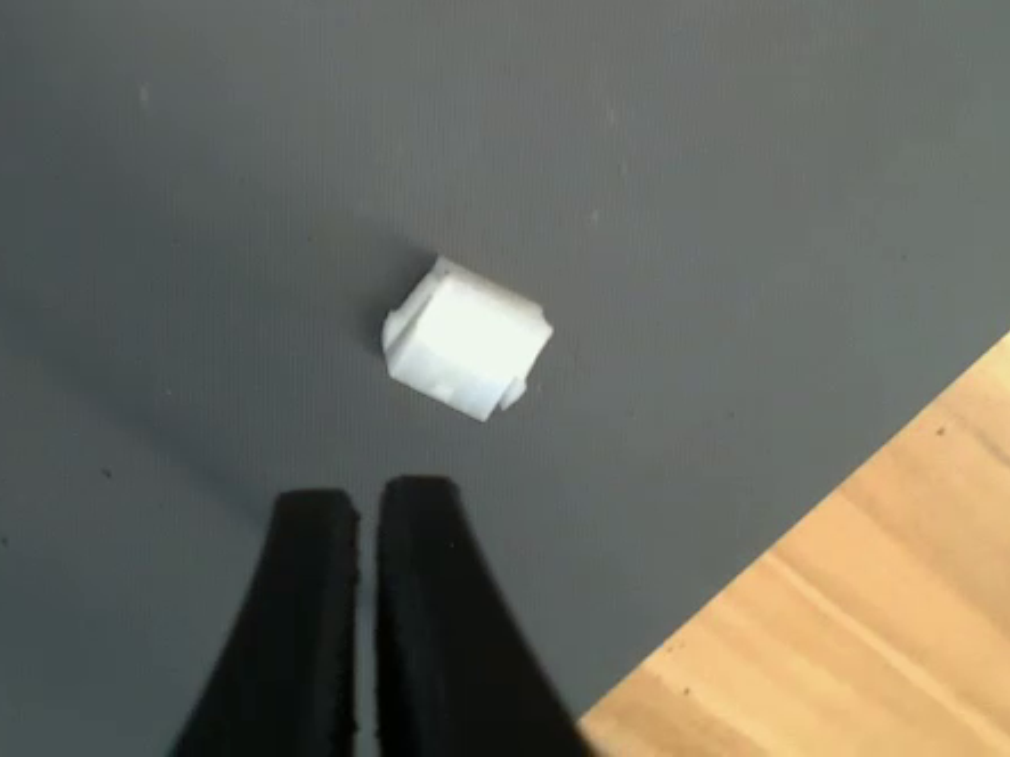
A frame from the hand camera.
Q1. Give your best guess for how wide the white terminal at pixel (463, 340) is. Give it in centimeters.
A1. 2.9 centimeters

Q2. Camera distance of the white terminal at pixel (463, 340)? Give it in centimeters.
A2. 27.1 centimeters

